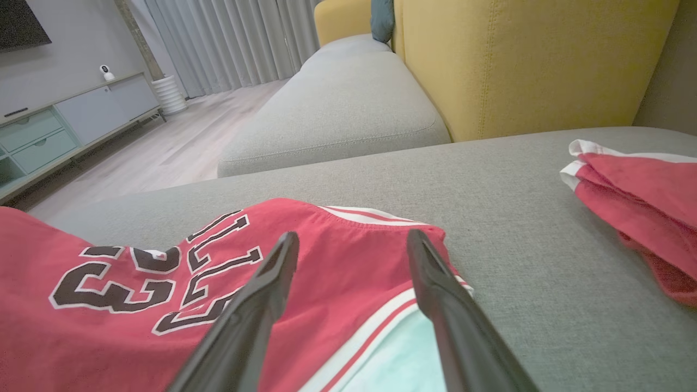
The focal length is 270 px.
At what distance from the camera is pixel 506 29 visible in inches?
15.83

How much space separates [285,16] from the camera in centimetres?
311.5

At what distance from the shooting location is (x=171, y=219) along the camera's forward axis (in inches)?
14.26

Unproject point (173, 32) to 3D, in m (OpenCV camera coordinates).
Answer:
(-2.220, -2.347, 3.257)

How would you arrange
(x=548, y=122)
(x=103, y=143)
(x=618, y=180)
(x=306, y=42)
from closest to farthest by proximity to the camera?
1. (x=618, y=180)
2. (x=548, y=122)
3. (x=103, y=143)
4. (x=306, y=42)

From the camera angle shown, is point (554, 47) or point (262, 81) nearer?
point (554, 47)

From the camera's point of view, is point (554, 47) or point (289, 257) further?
point (554, 47)

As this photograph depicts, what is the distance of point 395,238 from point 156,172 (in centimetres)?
191.4

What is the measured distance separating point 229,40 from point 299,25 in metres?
0.912

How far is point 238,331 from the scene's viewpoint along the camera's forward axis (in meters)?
0.069

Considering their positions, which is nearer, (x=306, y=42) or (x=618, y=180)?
(x=618, y=180)

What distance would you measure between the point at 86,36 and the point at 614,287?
12.546ft

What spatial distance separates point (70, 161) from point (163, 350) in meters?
2.993

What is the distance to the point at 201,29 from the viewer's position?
3.218 m

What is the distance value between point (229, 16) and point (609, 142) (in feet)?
13.252

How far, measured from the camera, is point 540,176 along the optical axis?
286 mm

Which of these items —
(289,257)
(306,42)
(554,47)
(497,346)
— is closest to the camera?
(497,346)

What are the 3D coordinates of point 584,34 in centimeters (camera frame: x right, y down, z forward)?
(35.8, -28.2, 38.6)

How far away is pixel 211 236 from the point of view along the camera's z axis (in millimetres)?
233

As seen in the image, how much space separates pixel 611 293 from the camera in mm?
174

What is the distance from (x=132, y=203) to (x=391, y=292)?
1.591 feet

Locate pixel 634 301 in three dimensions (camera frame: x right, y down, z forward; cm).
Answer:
(18.8, 5.5, 16.8)

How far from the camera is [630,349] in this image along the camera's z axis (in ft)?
0.488
